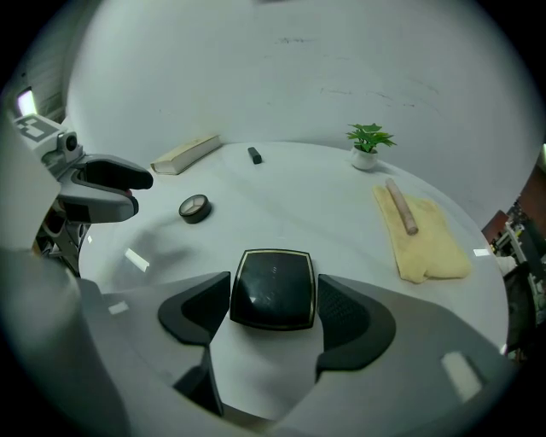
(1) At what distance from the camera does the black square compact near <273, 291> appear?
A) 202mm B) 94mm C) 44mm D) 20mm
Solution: B
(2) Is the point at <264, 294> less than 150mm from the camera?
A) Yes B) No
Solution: A
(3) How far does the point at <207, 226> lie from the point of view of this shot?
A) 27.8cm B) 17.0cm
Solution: B
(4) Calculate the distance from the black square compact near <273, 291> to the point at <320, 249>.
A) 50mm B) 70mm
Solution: B
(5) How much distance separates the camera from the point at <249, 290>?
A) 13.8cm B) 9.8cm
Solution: B
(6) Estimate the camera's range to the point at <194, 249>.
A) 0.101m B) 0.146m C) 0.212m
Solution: B
